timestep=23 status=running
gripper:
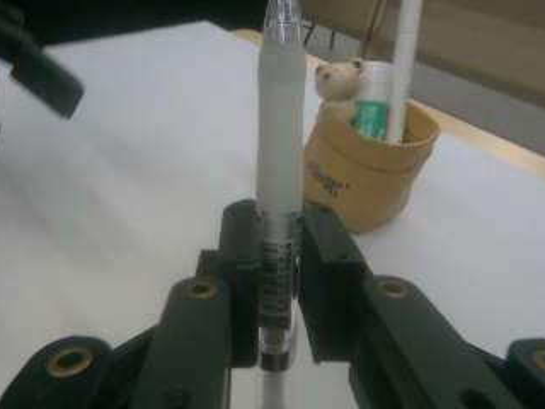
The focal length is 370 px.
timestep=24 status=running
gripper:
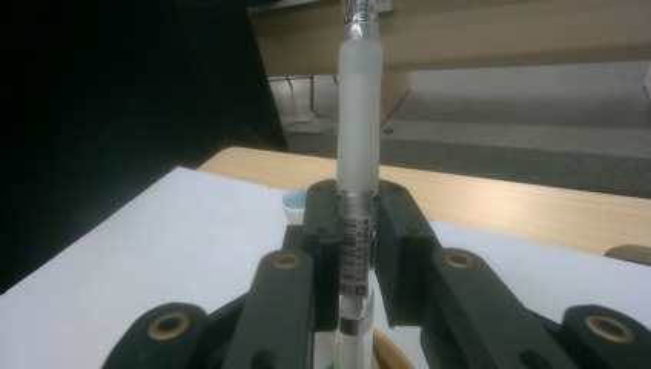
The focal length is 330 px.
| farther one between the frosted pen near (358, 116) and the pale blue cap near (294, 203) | the pale blue cap |
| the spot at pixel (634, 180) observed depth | 115.4 centimeters |
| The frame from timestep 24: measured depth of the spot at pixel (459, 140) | 160.2 centimeters |
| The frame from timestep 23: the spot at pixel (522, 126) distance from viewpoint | 208.4 centimeters |
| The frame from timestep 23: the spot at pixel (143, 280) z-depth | 21.6 centimeters |
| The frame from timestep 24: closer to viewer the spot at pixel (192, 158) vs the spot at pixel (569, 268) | the spot at pixel (569, 268) |
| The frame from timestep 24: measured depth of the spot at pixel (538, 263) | 24.6 centimeters |
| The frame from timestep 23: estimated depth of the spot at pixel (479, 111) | 216.0 centimeters |
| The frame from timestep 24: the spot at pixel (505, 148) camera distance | 146.8 centimeters |
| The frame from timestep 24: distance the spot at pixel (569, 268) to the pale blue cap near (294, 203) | 22.1 centimeters |
